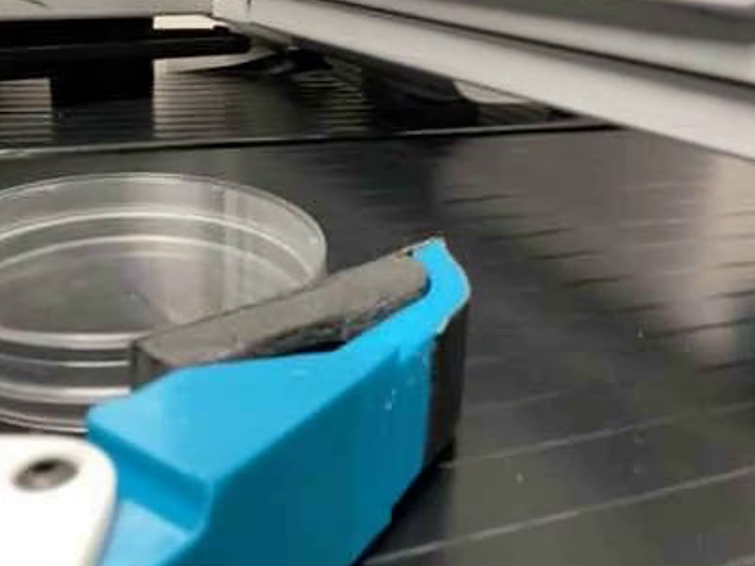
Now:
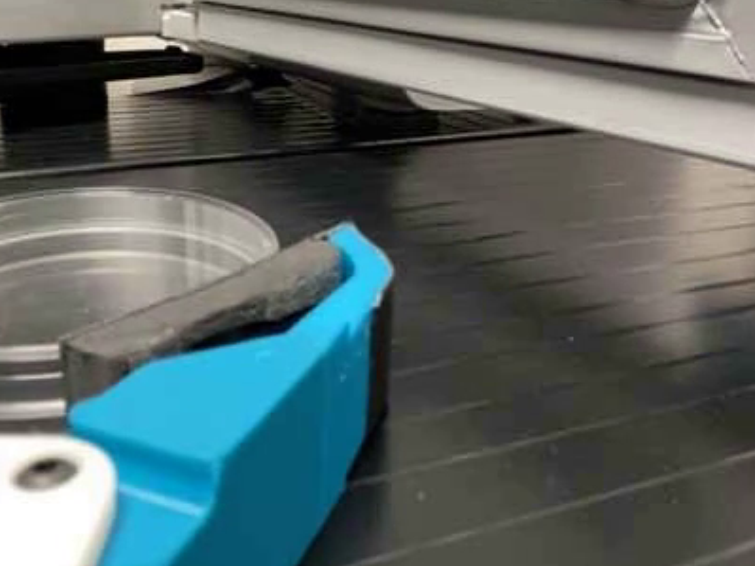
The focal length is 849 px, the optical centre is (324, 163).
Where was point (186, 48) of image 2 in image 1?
[234, 29]
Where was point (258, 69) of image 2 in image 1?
[299, 51]
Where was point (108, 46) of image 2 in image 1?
[158, 24]
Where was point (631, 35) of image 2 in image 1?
[707, 44]
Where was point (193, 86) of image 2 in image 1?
[237, 65]
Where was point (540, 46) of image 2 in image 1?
[612, 50]
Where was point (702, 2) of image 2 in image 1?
out of view
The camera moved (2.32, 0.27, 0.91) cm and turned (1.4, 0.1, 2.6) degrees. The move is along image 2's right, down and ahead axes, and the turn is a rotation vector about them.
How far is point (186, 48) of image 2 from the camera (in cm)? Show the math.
In image 1: (234, 29)
Lens distortion: small
Corrected for the turn = (234, 29) rotated by (-1.4, -0.1, -2.6) degrees = (227, 54)
Shift in x = 227 - 186 = 41 px
Pixels from centre = 227 - 324 = -97 px
Depth = (focal length * move right - pixels from centre * move ahead) / shift = (849 * 2.32 - (-97) * 0.91) / 41 = (1969.68 - (-88.27)) / 41 = 2057.95 / 41 = 50.2 cm
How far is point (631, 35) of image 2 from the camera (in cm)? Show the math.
In image 1: (707, 44)
Lens distortion: small
Corrected for the turn = (707, 44) rotated by (-1.4, -0.1, -2.6) degrees = (699, 48)
Shift in x = 699 - 631 = 68 px
Pixels from centre = 699 - 324 = 375 px
Depth = (focal length * move right - pixels from centre * move ahead) / shift = (849 * 2.32 - 375 * 0.91) / 68 = (1969.68 - 341.25) / 68 = 1628.43 / 68 = 23.9 cm
